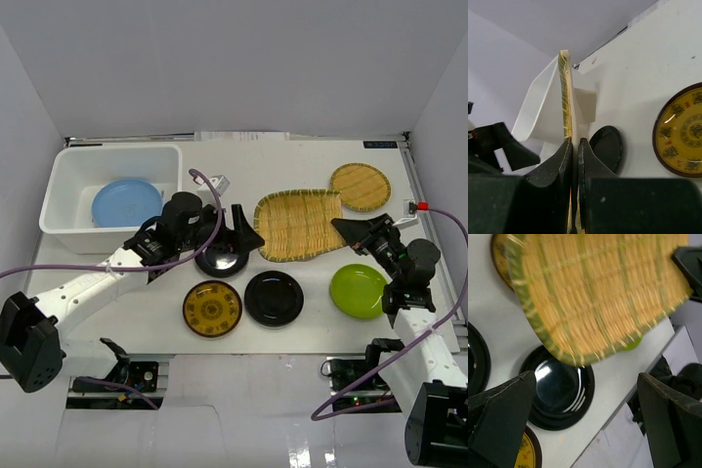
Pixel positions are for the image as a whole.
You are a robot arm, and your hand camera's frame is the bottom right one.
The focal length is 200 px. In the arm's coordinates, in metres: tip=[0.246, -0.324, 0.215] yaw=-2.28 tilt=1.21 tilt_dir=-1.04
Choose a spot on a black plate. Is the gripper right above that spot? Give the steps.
Black plate: pixel (561, 393)
Where the gripper would land: (503, 384)
Error right in the picture ~ 0.098 m
Error up in the picture ~ -0.011 m
Picture right, in the arm's axes = (cos(yaw), sin(yaw)) = (cos(-2.28), sin(-2.28)) = (-0.651, -0.759)
Picture up, in the arm's axes = (-sin(yaw), cos(yaw)) = (0.759, -0.651)
Move = error right * picture right + error up * picture up = 0.098 * (-0.651, -0.759) + (-0.011) * (0.759, -0.651) = (-0.072, -0.067) m
Goal = tip + move = (0.246, -0.324) + (-0.072, -0.067) = (0.174, -0.391) m
Distance to move = sqrt((-0.072)**2 + (-0.067)**2) = 0.098 m
Lined up (within 0.02 m)? 0.098 >= 0.02, so no
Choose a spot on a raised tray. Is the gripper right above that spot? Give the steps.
Raised tray: pixel (596, 292)
Where the gripper would land: (503, 384)
Error right in the picture ~ 0.042 m
Error up in the picture ~ 0.099 m
Picture right, in the arm's axes = (cos(yaw), sin(yaw)) = (cos(-2.28), sin(-2.28)) = (-0.651, -0.759)
Picture up, in the arm's axes = (-sin(yaw), cos(yaw)) = (0.759, -0.651)
Move = error right * picture right + error up * picture up = 0.042 * (-0.651, -0.759) + 0.099 * (0.759, -0.651) = (0.048, -0.096) m
Goal = tip + move = (0.246, -0.324) + (0.048, -0.096) = (0.294, -0.420) m
Distance to move = sqrt(0.048**2 + (-0.096)**2) = 0.107 m
Lined up (within 0.02 m)? 0.107 >= 0.02, so no
